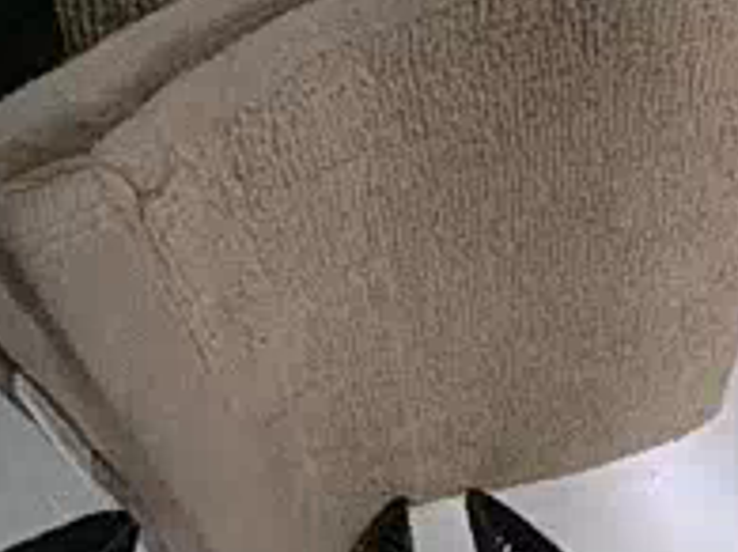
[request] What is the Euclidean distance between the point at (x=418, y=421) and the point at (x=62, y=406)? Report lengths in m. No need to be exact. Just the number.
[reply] 0.12
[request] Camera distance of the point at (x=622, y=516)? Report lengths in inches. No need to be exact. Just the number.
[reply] 15
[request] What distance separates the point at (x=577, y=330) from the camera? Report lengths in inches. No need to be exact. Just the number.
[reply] 9
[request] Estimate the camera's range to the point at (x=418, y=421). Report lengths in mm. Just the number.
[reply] 240
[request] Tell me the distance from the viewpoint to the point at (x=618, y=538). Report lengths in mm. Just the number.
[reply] 394
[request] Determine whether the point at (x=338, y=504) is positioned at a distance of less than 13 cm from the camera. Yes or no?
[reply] No
